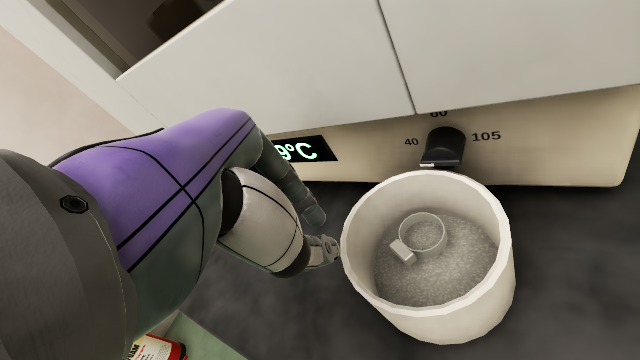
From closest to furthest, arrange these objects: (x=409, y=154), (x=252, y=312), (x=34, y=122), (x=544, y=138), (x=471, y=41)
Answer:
(x=471, y=41)
(x=544, y=138)
(x=409, y=154)
(x=252, y=312)
(x=34, y=122)

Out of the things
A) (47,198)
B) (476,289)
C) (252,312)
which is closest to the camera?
(47,198)

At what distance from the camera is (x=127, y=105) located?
12.14 inches

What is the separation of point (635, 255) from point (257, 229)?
230 millimetres

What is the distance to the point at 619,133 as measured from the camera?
0.15 m

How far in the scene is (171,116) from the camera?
0.936 feet

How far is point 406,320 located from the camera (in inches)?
6.36

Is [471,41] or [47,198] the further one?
[471,41]

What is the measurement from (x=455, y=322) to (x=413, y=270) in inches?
2.80

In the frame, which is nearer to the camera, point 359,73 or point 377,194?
point 359,73

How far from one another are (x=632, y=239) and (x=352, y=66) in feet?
0.68

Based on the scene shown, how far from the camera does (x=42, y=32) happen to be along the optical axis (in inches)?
10.07

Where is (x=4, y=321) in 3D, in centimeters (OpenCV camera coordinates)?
(-3.6, 1.6, 3.1)

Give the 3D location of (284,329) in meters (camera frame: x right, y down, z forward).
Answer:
(-0.033, 0.139, 0.251)

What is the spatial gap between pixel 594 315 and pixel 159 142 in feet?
0.79

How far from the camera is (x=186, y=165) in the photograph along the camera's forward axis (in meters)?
0.07

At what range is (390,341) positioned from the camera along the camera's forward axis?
7.98 inches

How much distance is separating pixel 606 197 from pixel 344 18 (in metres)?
0.22

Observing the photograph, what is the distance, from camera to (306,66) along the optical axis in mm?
161

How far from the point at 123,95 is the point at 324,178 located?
238mm

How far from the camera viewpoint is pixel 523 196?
22.2 centimetres

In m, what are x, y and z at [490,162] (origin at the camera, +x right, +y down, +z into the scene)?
(0.131, -0.013, 0.209)

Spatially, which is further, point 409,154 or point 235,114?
point 409,154
